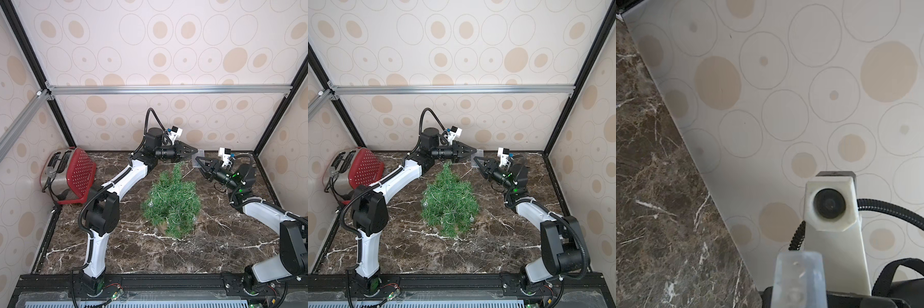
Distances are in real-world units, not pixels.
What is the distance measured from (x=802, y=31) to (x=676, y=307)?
508 mm

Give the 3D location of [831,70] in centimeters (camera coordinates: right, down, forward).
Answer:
(12.5, -15.5, 55.8)

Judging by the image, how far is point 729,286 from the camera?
579mm

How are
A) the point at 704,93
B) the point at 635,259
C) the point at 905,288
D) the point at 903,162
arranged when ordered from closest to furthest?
the point at 905,288, the point at 635,259, the point at 903,162, the point at 704,93

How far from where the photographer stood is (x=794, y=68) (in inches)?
22.63

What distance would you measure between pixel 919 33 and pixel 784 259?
1.759ft

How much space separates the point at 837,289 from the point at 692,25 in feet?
1.87

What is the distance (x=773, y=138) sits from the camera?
628mm

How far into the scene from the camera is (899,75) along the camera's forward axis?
20.79 inches

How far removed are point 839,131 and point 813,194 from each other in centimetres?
42.0

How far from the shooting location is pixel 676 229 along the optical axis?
1.634ft

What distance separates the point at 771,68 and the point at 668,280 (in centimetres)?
41.2

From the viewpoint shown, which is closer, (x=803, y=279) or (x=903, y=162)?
(x=803, y=279)

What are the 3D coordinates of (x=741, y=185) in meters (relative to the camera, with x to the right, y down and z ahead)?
(-0.066, 0.073, 0.682)

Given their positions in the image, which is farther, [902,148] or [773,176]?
[773,176]

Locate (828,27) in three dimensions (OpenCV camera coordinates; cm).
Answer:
(11.5, -22.6, 53.8)

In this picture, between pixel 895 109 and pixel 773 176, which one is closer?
pixel 895 109

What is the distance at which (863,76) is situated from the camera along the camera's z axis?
0.55 m

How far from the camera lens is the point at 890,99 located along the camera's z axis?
1.785 feet

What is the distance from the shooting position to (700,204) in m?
0.58

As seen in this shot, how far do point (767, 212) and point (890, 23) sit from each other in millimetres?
464

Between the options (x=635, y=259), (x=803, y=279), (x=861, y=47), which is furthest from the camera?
(x=861, y=47)

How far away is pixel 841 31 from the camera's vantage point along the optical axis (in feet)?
1.75
